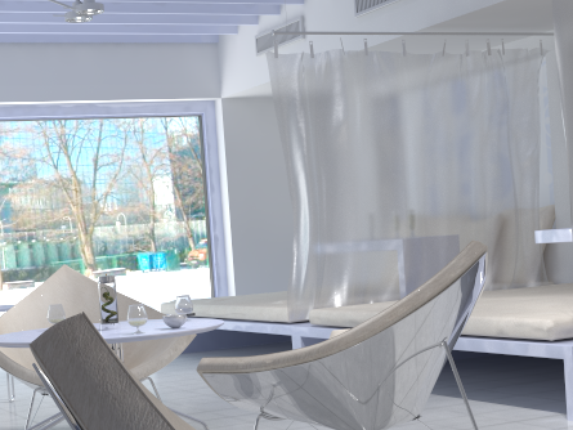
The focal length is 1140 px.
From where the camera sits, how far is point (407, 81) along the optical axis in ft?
22.9

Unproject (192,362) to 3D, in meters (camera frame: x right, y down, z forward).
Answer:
(-0.65, 1.02, 7.81)

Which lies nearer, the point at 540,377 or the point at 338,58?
the point at 540,377

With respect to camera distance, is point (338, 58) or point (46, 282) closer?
point (46, 282)

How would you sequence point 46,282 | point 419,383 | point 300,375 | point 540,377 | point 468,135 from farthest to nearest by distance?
point 468,135
point 540,377
point 46,282
point 419,383
point 300,375

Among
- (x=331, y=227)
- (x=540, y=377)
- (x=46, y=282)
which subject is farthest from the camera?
(x=331, y=227)

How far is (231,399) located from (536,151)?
4453mm

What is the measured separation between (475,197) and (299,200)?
122 cm

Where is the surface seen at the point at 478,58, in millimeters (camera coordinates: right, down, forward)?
(1155, -945, 7210)

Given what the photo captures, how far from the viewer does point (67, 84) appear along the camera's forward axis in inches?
349

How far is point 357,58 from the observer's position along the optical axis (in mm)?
6850

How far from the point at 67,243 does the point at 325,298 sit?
4.58m

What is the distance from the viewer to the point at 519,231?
7308 millimetres

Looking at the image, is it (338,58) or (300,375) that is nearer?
(300,375)

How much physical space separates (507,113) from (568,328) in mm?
2752

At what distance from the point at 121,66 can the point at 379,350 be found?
6.31 metres

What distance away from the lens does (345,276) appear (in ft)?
22.0

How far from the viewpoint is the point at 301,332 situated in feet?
21.2

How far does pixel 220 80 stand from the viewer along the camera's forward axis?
9.51 meters

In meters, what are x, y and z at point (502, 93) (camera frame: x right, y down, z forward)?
(1.31, -0.74, 7.27)

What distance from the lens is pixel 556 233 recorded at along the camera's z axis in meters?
5.83

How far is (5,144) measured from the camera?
10397 mm

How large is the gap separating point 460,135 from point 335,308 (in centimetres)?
148
